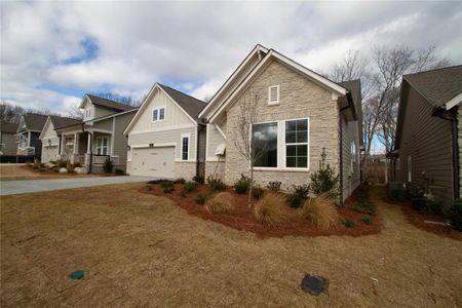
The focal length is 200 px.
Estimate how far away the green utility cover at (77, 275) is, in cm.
328.7
